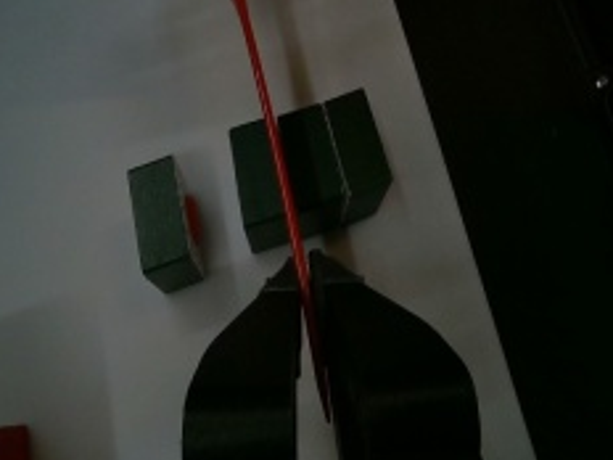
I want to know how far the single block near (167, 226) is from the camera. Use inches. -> I'd estimate 7 in.
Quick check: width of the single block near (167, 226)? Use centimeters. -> I'd estimate 2 cm.
